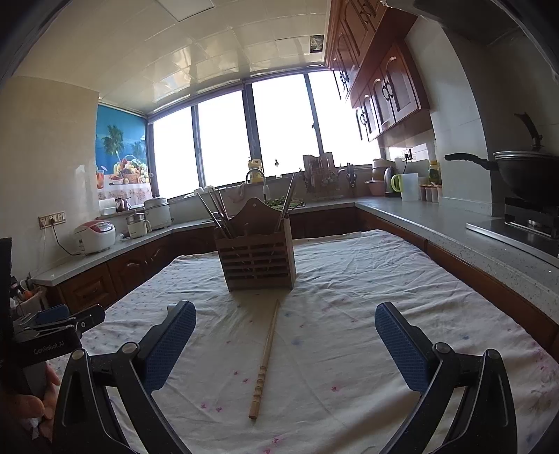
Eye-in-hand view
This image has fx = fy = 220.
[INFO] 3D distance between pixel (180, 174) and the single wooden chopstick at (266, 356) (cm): 249.5
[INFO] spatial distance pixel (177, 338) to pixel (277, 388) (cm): 15.2
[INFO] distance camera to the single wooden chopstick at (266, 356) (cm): 23.5
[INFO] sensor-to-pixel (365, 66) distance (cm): 94.6
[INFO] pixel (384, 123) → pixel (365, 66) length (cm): 40.1
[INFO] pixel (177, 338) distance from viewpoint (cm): 8.4
